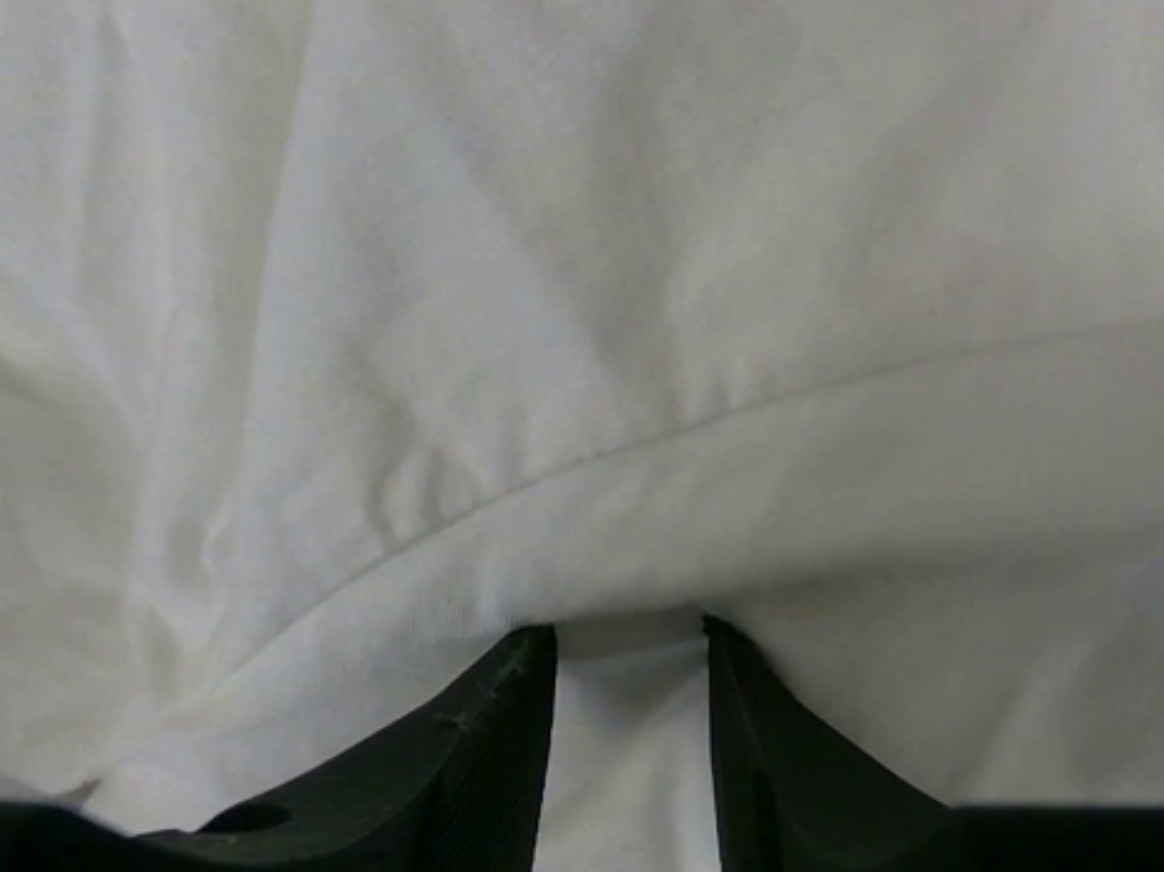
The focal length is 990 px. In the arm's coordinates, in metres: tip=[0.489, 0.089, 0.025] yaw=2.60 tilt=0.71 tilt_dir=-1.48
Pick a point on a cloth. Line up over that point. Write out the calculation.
Cloth: pixel (938, 297)
Where the gripper would land: (637, 631)
Gap right in the picture ≈ 0.040 m
Gap up in the picture ≈ 0.051 m
Picture right, in the arm's axes = (cos(yaw), sin(yaw)) = (cos(2.60), sin(2.60)) = (-0.857, 0.516)
Picture up, in the arm's axes = (-sin(yaw), cos(yaw)) = (-0.516, -0.857)
Move = gap right × picture right + gap up × picture up = 0.040 × (-0.857, 0.516) + 0.051 × (-0.516, -0.857) = (-0.061, -0.023) m
Goal = tip + move = (0.489, 0.089) + (-0.061, -0.023) = (0.428, 0.066) m
Distance to move = √((-0.061)² + (-0.023)²) = 0.065 m
Already lined up (within 0.02 m)? 0.065 ≥ 0.02, so no
